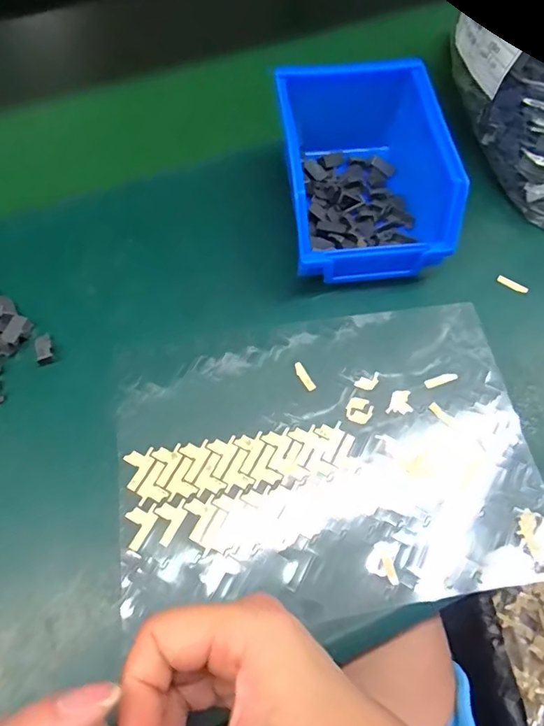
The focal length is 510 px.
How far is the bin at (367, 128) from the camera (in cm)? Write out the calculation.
Endpoints: (371, 62), (371, 281)
Real span ≈ 15.5 cm
Span in the image = 281 − 62 = 219 px
Depth = focal length × real span ÷ span in the image = 510 × 15.5 ÷ 219 = 36.1 cm
